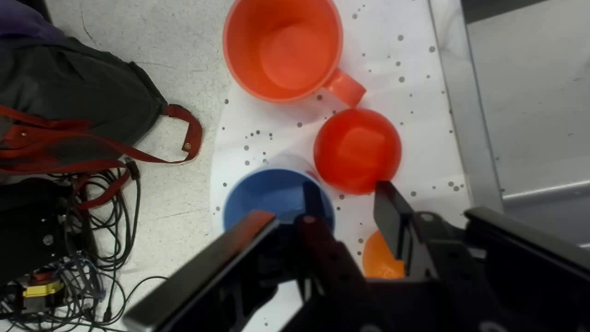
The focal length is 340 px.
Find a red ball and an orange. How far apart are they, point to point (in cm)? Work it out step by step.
Red ball: pixel (357, 150), depth ≈ 16.6 cm
Orange: pixel (377, 258), depth ≈ 17.7 cm
Gap in the image plane ≈ 5.8 cm
Depth gap = 17.7 - 16.6 = 1.1 cm
Total distance = √(gap in the image plane² + depth gap²) = √(5.8² + 1.1²) = 5.9 cm
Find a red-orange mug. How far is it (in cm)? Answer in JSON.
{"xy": [291, 51], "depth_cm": 19.4}
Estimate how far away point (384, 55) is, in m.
0.188
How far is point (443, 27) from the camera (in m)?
0.176
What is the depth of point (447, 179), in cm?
19.0
